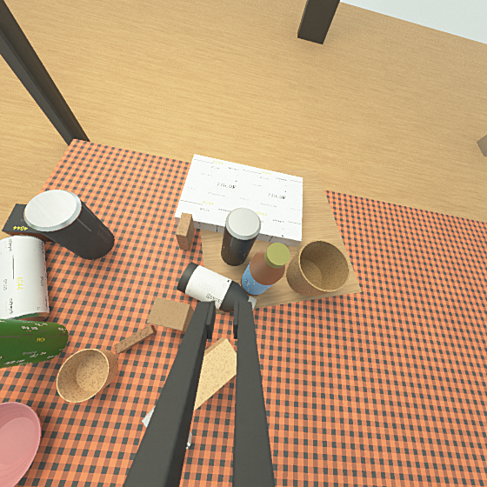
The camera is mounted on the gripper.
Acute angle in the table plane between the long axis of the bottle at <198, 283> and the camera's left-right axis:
23°
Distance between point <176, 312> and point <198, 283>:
9 cm
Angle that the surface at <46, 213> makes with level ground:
0°
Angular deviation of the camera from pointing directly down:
25°
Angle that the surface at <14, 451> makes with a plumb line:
90°
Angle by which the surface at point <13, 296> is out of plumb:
79°
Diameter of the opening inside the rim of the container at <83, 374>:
6 cm
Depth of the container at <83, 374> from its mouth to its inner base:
4 cm
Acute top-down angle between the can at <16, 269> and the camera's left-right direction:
68°
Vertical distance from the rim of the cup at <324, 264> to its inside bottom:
8 cm
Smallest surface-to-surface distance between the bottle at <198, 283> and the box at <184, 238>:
3 cm
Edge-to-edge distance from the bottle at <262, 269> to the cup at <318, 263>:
3 cm
